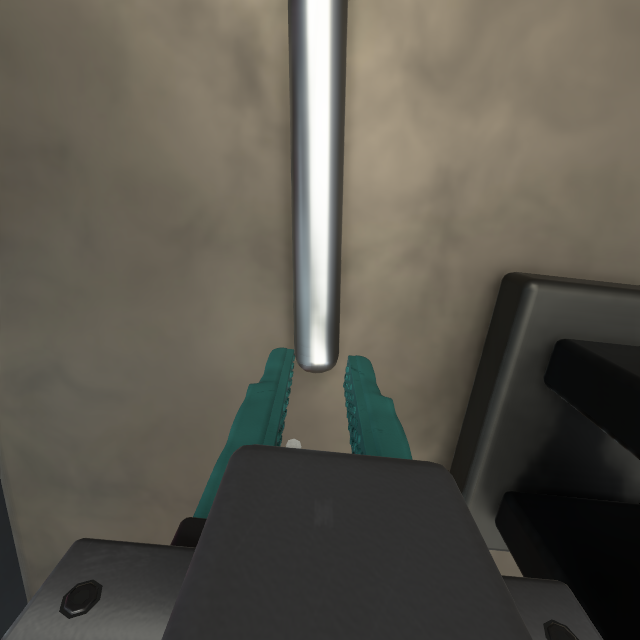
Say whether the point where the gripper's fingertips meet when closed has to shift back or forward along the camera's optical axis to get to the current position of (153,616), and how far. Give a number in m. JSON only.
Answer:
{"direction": "back", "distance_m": 0.122}

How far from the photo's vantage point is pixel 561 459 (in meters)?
0.20

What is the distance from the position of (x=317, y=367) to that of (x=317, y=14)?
0.524ft

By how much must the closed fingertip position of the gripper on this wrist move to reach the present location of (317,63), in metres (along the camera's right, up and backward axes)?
(-0.001, 0.132, 0.022)

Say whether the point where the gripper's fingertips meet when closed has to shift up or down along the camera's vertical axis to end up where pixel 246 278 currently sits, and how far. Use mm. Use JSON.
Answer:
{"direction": "up", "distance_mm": 48}

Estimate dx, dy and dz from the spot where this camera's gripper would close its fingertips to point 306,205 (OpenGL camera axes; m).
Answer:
(-0.006, 0.078, 0.004)

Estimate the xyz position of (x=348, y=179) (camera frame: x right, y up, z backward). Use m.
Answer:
(0.015, 0.075, -0.183)

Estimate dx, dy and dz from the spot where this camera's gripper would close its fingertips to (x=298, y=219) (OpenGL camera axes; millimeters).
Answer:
(-10, 72, -1)

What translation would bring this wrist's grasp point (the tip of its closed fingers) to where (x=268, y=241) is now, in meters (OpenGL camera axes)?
(-0.029, 0.068, -0.027)

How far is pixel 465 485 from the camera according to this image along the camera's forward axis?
211mm

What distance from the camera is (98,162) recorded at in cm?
18.2

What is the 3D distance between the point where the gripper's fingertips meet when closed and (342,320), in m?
0.05

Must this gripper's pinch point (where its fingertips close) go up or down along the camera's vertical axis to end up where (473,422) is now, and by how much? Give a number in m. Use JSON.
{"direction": "down", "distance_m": 0.039}

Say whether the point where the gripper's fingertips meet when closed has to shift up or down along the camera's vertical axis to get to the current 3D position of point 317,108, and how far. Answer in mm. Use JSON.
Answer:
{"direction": "up", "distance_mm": 116}

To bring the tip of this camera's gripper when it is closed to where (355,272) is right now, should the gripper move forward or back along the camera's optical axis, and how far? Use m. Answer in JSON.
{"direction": "forward", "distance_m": 0.031}

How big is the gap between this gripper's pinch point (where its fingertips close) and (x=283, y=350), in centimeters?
2.1

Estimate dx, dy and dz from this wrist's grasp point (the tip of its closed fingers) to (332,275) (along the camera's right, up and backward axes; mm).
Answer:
(7, 46, -8)

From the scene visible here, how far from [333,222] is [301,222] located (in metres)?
0.02

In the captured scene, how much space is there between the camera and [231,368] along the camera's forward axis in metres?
0.22
